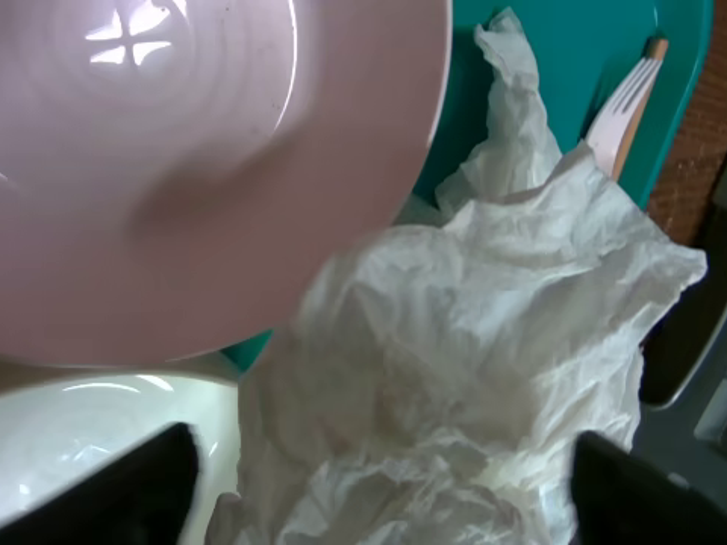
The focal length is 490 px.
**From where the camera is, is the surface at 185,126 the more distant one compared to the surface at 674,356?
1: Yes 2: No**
2

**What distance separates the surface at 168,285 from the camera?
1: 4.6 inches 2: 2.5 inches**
1

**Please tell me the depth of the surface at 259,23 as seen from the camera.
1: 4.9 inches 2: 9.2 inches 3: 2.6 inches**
1

